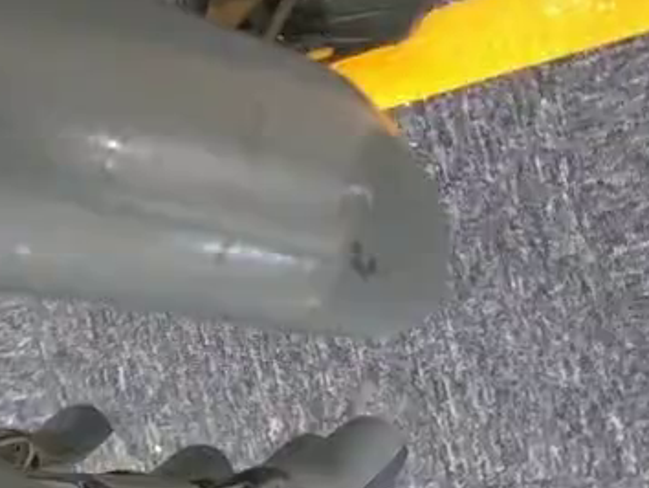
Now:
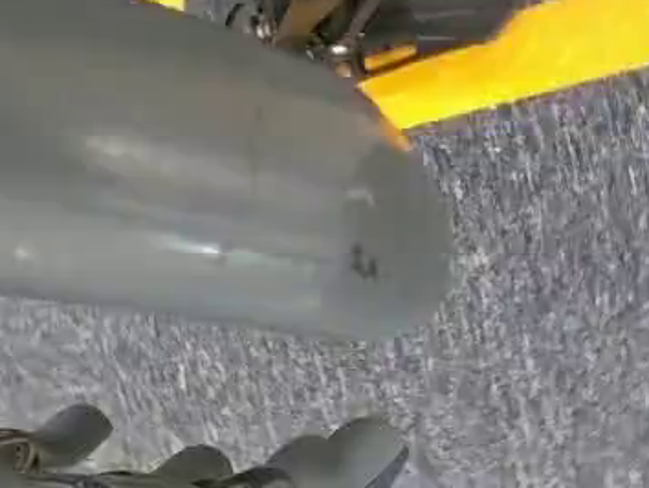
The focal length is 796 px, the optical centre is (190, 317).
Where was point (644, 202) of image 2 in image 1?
[550, 190]
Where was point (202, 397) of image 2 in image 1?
[142, 396]
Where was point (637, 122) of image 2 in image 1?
[540, 114]
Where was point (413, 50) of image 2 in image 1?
[330, 51]
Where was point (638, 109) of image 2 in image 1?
[541, 102]
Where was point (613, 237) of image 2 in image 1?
[524, 223]
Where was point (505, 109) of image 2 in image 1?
[418, 105]
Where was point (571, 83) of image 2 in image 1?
[477, 79]
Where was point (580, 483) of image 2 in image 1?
[505, 459]
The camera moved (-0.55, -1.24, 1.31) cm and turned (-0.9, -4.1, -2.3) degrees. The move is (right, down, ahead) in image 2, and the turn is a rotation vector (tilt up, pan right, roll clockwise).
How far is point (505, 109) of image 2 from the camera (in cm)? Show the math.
In image 1: (418, 105)
Lens distortion: small
Without the rotation = (418, 105) rotated by (0.9, 4.1, 2.3) degrees = (491, 97)
Disparity in x = 491 − 505 = -14 px
Pixels from centre = 491 − 190 = 301 px
Depth = (focal length × move right − pixels from centre × move ahead) / disparity = (796 × (-0.55) − 301 × 1.31) / (-14) = (-437.8 − 394.31) / (-14) = -832.11 / (-14) = 59.4 cm
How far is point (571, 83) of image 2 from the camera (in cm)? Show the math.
In image 1: (477, 79)
Lens distortion: small
Without the rotation = (477, 79) rotated by (0.9, 4.1, 2.3) degrees = (555, 71)
Disparity in x = 555 − 571 = -16 px
Pixels from centre = 555 − 190 = 365 px
Depth = (focal length × move right − pixels from centre × move ahead) / disparity = (796 × (-0.55) − 365 × 1.31) / (-16) = (-437.8 − 478.15) / (-16) = -915.95 / (-16) = 57.2 cm
